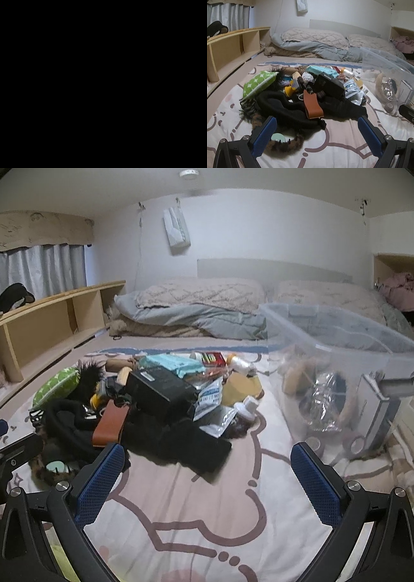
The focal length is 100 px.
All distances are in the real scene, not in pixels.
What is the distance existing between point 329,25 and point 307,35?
49.4 centimetres

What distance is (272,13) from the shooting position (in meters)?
1.031

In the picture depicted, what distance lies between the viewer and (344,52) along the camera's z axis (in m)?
0.861

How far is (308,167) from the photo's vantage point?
0.533ft

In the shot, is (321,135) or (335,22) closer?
(321,135)

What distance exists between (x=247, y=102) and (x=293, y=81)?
0.173 metres

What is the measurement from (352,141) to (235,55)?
49.19 inches

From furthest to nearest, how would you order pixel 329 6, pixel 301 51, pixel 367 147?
pixel 329 6 > pixel 301 51 > pixel 367 147

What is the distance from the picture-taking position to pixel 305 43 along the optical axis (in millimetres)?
849

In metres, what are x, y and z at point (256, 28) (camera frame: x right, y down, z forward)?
(-0.584, -0.598, 0.806)

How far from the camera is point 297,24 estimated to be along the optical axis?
115.1 centimetres

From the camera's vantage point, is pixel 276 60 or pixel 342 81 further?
pixel 276 60

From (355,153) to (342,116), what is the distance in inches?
4.92

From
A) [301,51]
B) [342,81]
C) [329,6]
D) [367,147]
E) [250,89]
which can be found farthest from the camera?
[329,6]

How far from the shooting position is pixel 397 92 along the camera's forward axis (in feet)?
1.048

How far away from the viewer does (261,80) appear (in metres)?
0.279

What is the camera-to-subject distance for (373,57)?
36.3 cm

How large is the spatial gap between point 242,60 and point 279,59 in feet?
1.191

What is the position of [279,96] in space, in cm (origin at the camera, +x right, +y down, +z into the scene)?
(-9.5, 3.6, 28.3)

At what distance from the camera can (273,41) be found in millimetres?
814

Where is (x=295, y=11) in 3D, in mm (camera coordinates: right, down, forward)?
(-217, -990, 1042)

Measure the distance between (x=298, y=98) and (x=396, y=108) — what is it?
1.413 feet

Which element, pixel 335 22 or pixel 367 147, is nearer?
pixel 367 147
